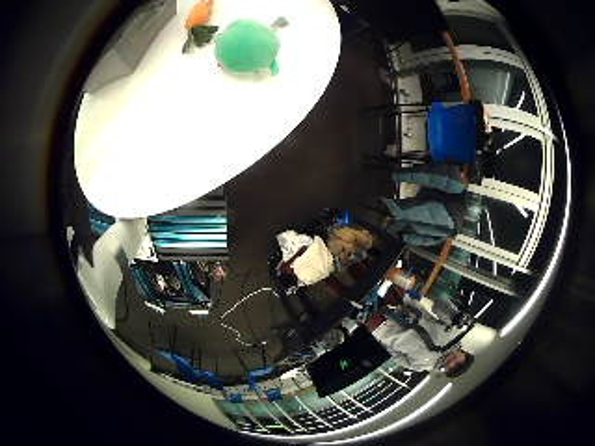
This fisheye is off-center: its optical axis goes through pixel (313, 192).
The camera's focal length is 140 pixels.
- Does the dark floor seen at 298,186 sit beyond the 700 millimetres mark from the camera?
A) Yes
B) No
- A)
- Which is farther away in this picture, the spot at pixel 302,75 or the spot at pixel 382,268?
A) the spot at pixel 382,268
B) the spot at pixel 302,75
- A)
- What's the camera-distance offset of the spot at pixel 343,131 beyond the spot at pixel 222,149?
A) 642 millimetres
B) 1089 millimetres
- B)
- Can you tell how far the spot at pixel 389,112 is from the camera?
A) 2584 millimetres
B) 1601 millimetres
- B)
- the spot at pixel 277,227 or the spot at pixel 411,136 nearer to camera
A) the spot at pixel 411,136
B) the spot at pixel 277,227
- B)
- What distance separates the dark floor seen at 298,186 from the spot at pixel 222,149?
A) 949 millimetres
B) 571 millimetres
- A)
